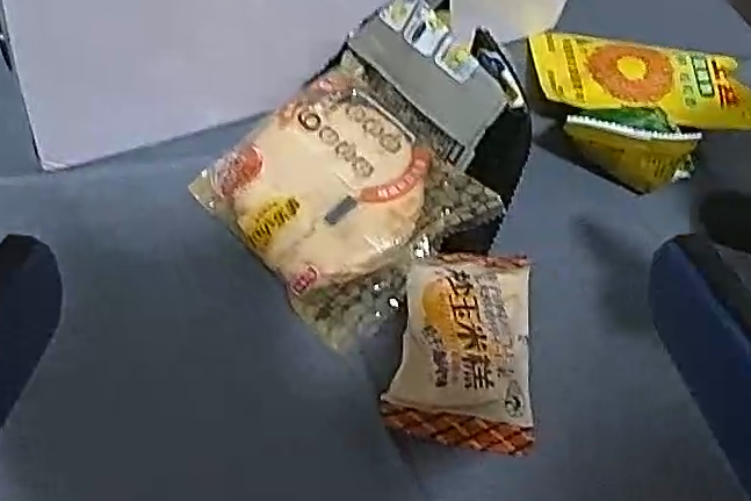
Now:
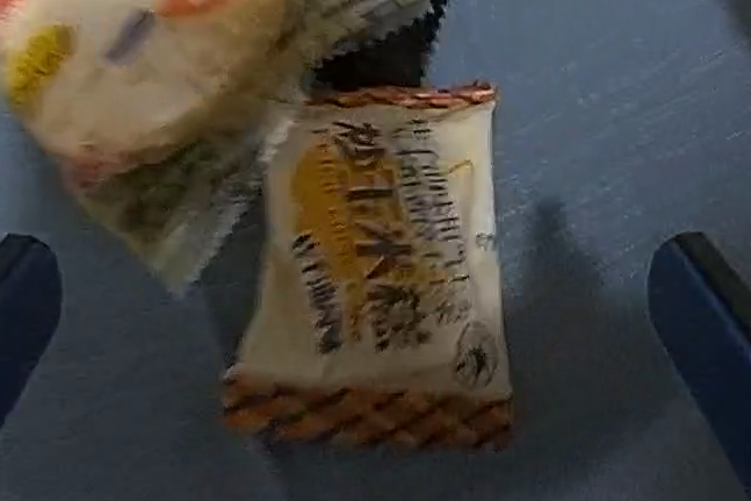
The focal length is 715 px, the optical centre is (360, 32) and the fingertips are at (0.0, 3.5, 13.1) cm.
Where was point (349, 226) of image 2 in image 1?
[453, 322]
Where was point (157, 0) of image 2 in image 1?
[357, 192]
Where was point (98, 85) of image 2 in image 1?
[315, 235]
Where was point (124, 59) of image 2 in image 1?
[334, 223]
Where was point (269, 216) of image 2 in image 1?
[409, 314]
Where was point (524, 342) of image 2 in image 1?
[541, 397]
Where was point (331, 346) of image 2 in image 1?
[441, 384]
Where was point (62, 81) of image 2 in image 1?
[288, 230]
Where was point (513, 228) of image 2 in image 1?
[538, 335]
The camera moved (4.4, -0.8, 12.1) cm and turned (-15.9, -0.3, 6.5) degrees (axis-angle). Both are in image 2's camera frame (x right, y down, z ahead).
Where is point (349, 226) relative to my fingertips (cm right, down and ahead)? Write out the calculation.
In image 1: (453, 322)
Lens distortion: too large to triangulate
Depth ≈ 13.5 cm
Right of the camera = (x - centre x) * depth / focal length = (349 - 360) * 13.5 / 715 = -0.2 cm
Down from the camera = (y - centre y) * depth / focal length = (226 - 32) * 13.5 / 715 = 3.7 cm
From the fingertips = (right, down, depth) - fingertips = (-0.2, 3.7, 13.5) - (0.0, 3.5, 13.1) = (-0.2, 0.2, 0.4) cm
Between the fingers? yes
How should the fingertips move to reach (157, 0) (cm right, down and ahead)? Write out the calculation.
In image 1: (357, 192)
Lens distortion: small
Without the rotation = (357, 192) rotated by (15.9, 0.3, -6.5) degrees = (367, -10)
Shift in x = 367 - 157 = 210 px
Pixels from centre = 367 - 360 = 7 px
Depth = (focal length * move right - pixels from centre * move ahead) / shift = (715 * 4.4 - 7 * 12.1) / 210 = (3146 - 84.7) / 210 = 3061.3 / 210 = 14.6 cm
Right of the camera ≈ -4.3 cm
Down from the camera ≈ -0.7 cm
From the fingertips = (right, down, depth) - fingertips = (-4.3, -0.7, 14.6) - (0.0, 3.5, 13.1) = (-4.3, -4.2, 1.5) cm
Between the fingers? no
